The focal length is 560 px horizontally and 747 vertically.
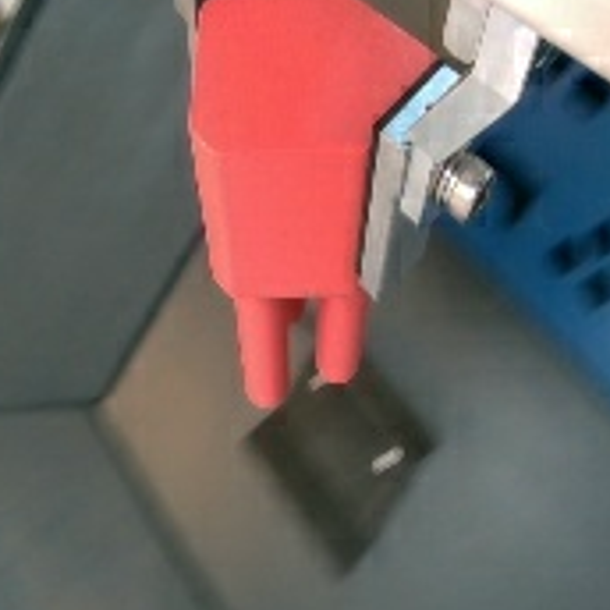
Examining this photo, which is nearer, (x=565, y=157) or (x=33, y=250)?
(x=565, y=157)

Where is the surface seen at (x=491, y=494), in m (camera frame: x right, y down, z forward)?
(0.144, 0.110, 0.439)

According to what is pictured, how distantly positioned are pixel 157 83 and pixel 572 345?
1.256 feet

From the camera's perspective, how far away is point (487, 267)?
0.407 metres

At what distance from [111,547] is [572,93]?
1.597 ft

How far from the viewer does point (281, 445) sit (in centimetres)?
48.6

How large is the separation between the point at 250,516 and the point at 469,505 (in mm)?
195

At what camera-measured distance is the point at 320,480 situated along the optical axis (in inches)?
18.82

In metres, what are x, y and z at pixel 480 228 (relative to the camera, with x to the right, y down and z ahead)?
(0.128, -0.042, 0.410)

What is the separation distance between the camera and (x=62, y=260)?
1.750 feet

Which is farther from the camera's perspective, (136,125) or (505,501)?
(136,125)

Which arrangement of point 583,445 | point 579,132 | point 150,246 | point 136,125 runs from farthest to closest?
1. point 150,246
2. point 136,125
3. point 583,445
4. point 579,132

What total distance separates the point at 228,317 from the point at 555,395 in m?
0.288

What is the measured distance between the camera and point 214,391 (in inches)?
21.19

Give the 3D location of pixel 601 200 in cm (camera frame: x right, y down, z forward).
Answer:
(20.1, -5.4, 38.2)

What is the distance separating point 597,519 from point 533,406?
0.072 metres

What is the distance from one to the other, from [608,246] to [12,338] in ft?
1.742

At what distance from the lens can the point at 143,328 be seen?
0.574 meters

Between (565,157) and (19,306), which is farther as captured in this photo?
(19,306)

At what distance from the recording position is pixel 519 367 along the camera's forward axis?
0.440 metres

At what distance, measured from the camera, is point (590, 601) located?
410 mm

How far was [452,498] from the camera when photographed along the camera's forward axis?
17.71 inches

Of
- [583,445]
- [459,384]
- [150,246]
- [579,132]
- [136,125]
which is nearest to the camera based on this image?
[579,132]
